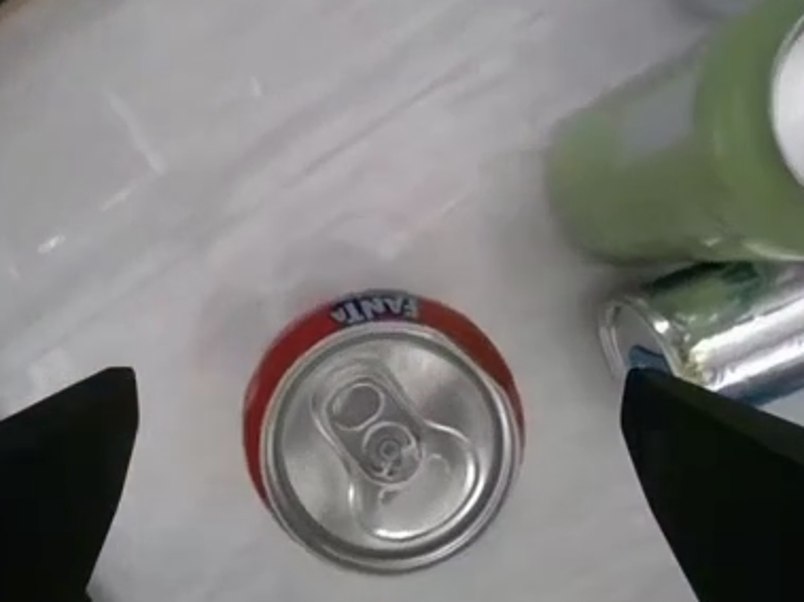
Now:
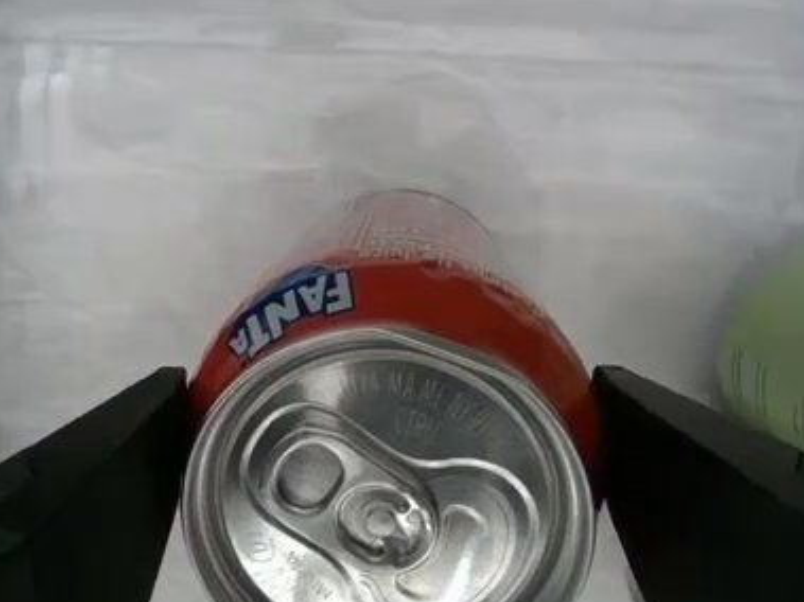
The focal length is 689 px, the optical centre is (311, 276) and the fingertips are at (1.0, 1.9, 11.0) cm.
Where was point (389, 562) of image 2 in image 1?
[388, 478]
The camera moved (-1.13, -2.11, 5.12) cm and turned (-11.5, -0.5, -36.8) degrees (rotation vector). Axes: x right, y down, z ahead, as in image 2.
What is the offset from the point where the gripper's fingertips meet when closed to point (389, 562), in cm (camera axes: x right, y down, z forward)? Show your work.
Match in image 1: (388, 478)
Lens distortion: small
Corrected for the turn = (388, 478) rotated by (11.5, 0.5, 36.8) degrees = (301, 350)
Parallax in y = 350 − 562 = -212 px
Pixels from centre = 350 − 276 = 74 px
Depth = (focal length × move down − pixels from centre × move ahead) ÷ parallax = (689 × (-2.11) − 74 × 5.12) ÷ (-212) = (-1453.79 − 378.88) ÷ (-212) = -1832.67 ÷ (-212) = 8.6 cm
Right of the camera = (x − centre x) × depth ÷ focal length = (389 − 311) × 8.6 ÷ 689 = 1.0 cm
Down from the camera = (y − centre y) × depth ÷ focal length = (562 − 276) × 8.6 ÷ 689 = 3.6 cm
From the fingertips = (right, down, depth) − fingertips = (1.0, 3.6, 8.6) − (1.0, 1.9, 11.0) = (0.0, 1.7, -2.4) cm
Between the fingers? maybe
